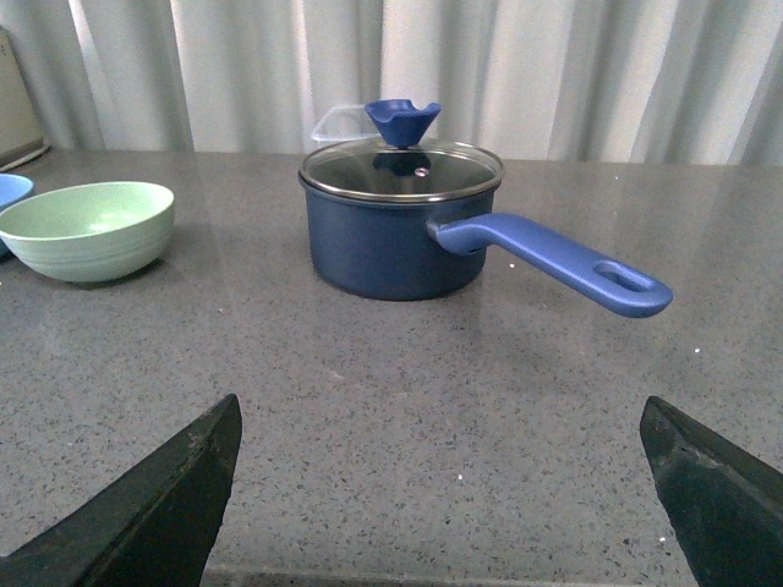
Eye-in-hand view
Prompt: If you covered the half of the photo that doesn't show the long blue handle at (613,284), which half would stay visible, right or left?
Response: right

Prompt: Taking leftward in the camera view as positive, is the sideways position of the long blue handle at (613,284) minus that of the gripper positive or negative?
Response: negative

